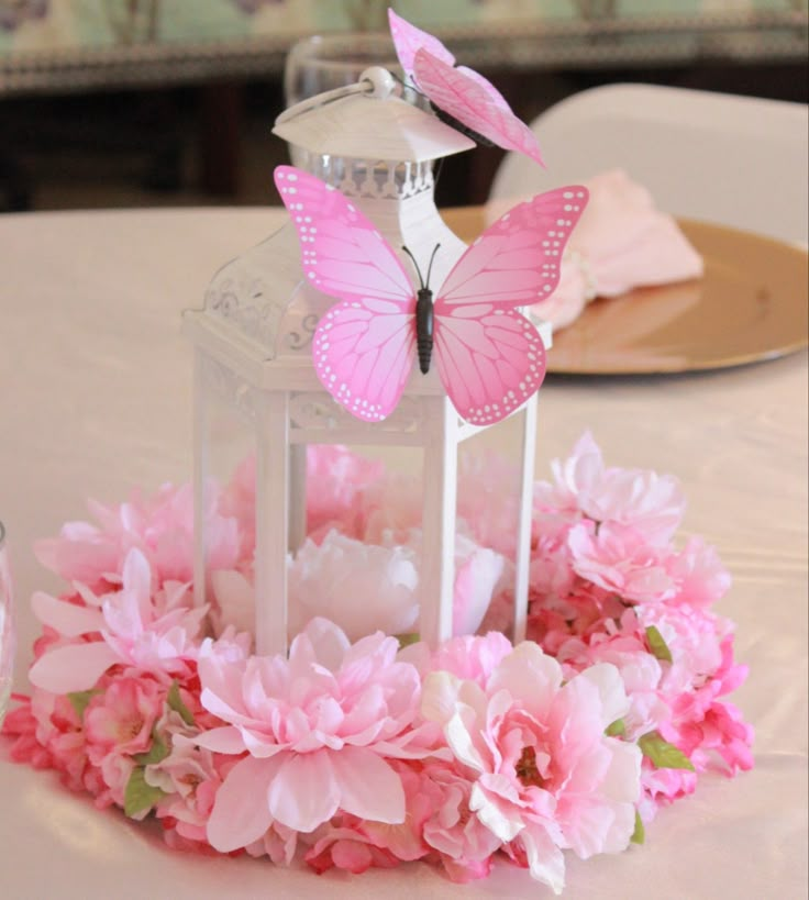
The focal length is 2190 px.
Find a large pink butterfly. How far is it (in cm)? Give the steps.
Position in the image: (400, 311)
Endpoints: (310, 282), (534, 326)
Size in pixels = sqrt((534 - 310)**2 + (326 - 282)**2) = 228 px
Physical size ~ 11.0 cm
Distance = focal length * physical size / size in pixels = 2190 * 11.0 / 228 = 105.7 cm
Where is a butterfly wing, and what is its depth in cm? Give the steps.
Position in the image: (365, 296)
Endpoints: (312, 175), (387, 414)
Size in pixels = sqrt((387 - 312)**2 + (414 - 175)**2) = 250 px
Physical size ~ 12.0 cm
Distance = focal length * physical size / size in pixels = 2190 * 12.0 / 250 = 105.1 cm
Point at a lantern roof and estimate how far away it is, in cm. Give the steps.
Position in the image: (372, 131)
Endpoints: (277, 124), (473, 142)
Size in pixels = sqrt((473 - 277)**2 + (142 - 124)**2) = 197 px
Physical size ~ 9.7 cm
Distance = focal length * physical size / size in pixels = 2190 * 9.7 / 197 = 107.8 cm
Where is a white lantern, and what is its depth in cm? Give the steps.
Position in the image: (286, 378)
Endpoints: (281, 651), (347, 97)
Size in pixels = sqrt((347 - 281)**2 + (651 - 97)**2) = 558 px
Physical size ~ 28.0 cm
Distance = focal length * physical size / size in pixels = 2190 * 28.0 / 558 = 109.9 cm
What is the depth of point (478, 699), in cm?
106.3
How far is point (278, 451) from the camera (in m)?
1.089
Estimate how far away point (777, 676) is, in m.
1.312
